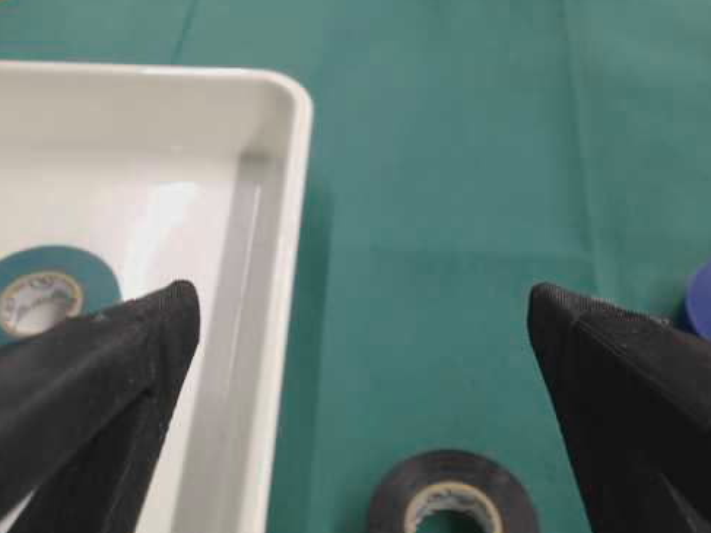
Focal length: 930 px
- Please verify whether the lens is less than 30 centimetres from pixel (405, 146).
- No.
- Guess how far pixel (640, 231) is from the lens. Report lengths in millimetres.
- That's 487 millimetres.
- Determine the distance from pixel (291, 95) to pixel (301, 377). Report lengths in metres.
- It's about 0.154 metres.
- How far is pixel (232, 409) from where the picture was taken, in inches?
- Roughly 16.1 inches.
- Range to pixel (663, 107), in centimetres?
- It's 55.3 centimetres away.
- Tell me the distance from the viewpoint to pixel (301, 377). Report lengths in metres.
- 0.425 metres.
